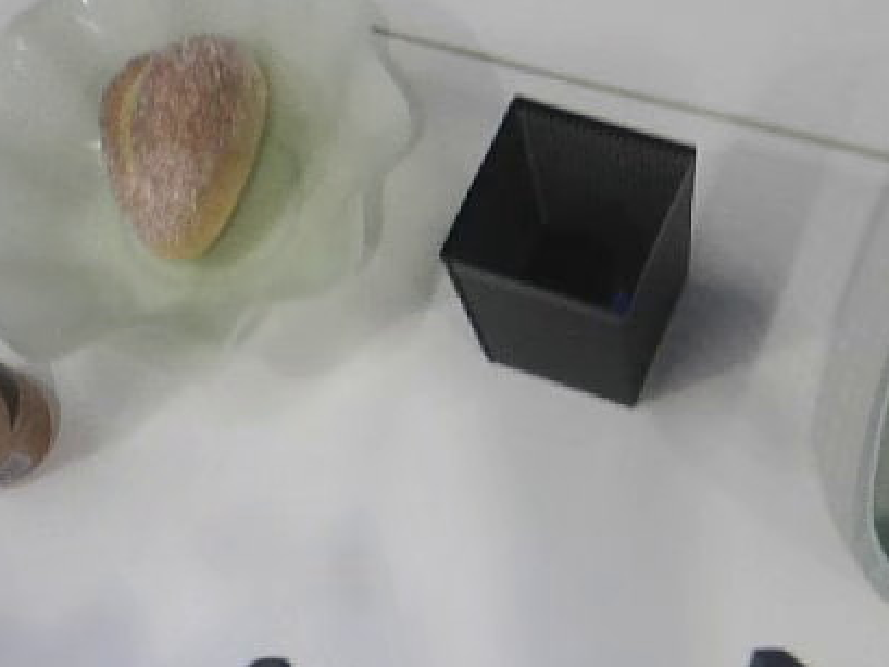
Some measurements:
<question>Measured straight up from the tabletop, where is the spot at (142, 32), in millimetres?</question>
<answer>27mm</answer>
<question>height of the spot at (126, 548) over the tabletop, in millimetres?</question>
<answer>0mm</answer>
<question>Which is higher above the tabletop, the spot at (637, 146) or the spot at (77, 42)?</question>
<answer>The spot at (637, 146)</answer>
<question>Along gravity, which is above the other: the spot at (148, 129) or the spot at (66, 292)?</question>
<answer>The spot at (148, 129)</answer>
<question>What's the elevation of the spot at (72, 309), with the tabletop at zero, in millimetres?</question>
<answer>23mm</answer>
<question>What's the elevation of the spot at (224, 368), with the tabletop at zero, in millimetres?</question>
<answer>0mm</answer>
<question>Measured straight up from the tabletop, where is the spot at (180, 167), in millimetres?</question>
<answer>56mm</answer>
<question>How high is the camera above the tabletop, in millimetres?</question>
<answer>446mm</answer>
